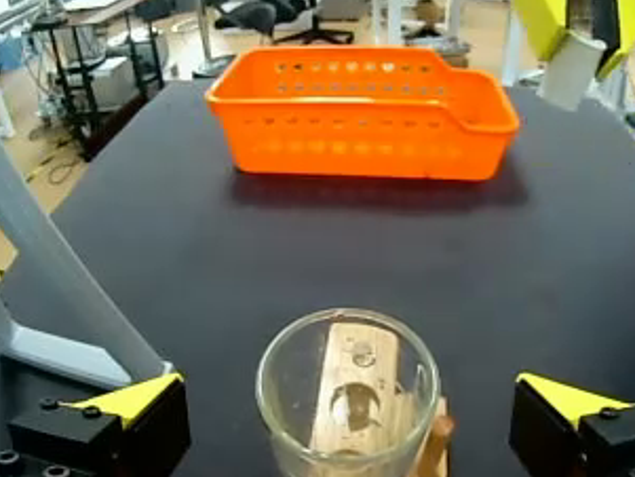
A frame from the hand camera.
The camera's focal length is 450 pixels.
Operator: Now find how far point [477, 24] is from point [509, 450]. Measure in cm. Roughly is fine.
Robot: 402 centimetres
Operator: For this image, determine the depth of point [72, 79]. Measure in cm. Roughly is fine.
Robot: 215 centimetres
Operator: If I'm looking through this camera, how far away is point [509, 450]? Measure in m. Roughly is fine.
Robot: 0.23 metres
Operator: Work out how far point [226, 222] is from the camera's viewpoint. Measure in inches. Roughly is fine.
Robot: 16 inches
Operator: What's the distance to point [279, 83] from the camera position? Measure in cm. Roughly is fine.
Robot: 51 centimetres
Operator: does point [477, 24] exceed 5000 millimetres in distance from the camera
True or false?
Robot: False
